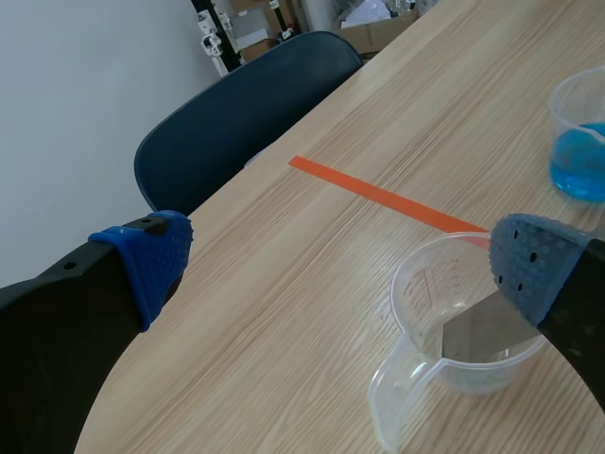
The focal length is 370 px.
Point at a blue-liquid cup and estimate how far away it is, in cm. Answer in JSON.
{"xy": [579, 98], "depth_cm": 33.1}
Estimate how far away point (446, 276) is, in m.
0.278
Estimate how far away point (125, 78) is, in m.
1.214
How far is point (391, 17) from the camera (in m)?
2.025
